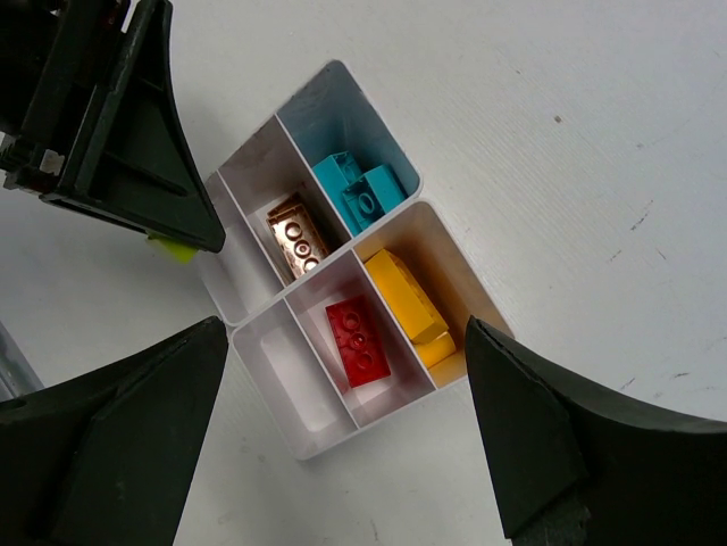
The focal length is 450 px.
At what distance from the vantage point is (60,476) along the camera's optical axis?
70mm

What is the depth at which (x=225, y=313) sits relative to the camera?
0.299 meters

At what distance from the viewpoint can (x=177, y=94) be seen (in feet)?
1.310

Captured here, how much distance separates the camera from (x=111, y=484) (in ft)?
0.273

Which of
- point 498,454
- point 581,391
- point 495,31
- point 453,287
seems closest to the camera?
point 581,391

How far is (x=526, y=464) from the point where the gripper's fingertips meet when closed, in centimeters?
7.2

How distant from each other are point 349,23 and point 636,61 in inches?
10.31

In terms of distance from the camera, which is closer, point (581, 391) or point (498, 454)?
point (581, 391)

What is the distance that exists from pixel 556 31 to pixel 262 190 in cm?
30.3

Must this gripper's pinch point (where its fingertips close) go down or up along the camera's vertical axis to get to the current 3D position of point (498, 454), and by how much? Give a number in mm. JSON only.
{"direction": "down", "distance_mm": 29}

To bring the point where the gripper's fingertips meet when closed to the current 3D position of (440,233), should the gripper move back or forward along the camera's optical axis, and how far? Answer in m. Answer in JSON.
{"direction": "forward", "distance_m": 0.101}

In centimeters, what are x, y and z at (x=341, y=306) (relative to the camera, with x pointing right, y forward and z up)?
(-1.7, 34.4, -2.1)

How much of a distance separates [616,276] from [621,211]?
0.057 metres

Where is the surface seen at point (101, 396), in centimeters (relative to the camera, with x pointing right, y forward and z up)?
(-4.9, 8.2, -2.2)

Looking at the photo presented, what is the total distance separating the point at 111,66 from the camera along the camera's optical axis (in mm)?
195

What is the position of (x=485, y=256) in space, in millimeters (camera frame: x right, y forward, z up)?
(101, 371, 19)

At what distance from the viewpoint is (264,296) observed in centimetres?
36.7

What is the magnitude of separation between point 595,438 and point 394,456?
0.303 metres

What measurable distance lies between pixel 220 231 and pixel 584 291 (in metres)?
0.289

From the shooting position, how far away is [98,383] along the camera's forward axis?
0.089m

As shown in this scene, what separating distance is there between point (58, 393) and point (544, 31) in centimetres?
46.0

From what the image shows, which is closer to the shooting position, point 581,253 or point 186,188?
point 186,188

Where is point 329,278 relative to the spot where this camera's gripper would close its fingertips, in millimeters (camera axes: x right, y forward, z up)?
(-16, 146, 17)

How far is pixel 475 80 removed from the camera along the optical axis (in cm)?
39.5

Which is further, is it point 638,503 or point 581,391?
point 581,391

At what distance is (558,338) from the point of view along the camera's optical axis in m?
0.359

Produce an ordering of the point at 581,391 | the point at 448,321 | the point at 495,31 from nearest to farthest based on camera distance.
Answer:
the point at 581,391, the point at 448,321, the point at 495,31
